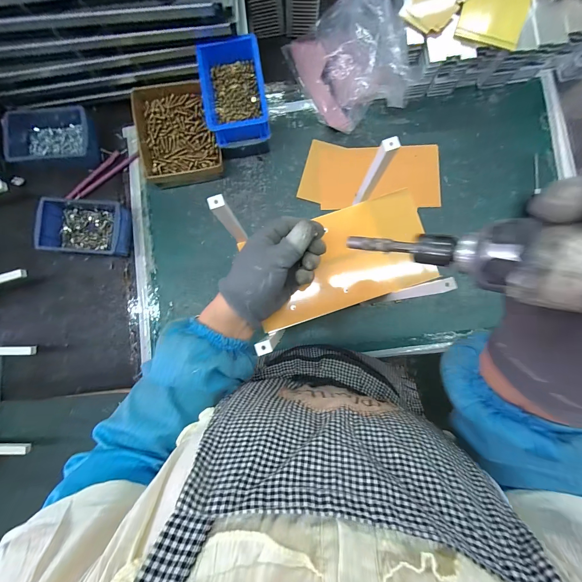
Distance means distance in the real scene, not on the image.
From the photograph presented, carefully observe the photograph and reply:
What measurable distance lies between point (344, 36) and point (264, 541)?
707 mm

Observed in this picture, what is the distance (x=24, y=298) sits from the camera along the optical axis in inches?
21.83

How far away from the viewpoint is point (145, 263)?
1.765ft

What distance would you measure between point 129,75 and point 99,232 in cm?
29.8

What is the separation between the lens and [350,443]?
20.7 cm

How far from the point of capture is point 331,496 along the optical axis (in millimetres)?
169

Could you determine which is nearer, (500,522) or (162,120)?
(500,522)

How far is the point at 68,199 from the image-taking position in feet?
1.757

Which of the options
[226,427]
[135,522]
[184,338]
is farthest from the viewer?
[184,338]

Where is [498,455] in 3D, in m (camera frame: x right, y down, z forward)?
(0.160, 0.127, 0.216)

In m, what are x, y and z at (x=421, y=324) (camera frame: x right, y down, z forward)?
(0.239, 0.062, 0.513)

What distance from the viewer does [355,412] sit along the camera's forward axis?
9.57 inches

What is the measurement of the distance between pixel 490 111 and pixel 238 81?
48.8cm

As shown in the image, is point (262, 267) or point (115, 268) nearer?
point (262, 267)

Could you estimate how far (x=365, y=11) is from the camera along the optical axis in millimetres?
479

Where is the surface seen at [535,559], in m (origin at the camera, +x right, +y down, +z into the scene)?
(0.135, 0.148, 0.154)

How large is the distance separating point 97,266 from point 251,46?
47.4 cm

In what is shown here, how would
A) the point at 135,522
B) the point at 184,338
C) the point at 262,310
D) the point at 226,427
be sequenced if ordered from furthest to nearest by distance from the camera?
1. the point at 262,310
2. the point at 184,338
3. the point at 226,427
4. the point at 135,522

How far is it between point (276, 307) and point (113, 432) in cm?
20.3

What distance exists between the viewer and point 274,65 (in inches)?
21.94

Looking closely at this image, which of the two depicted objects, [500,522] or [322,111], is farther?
[322,111]

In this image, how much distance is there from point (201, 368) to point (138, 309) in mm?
350

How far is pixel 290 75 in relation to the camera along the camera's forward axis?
1.822 feet
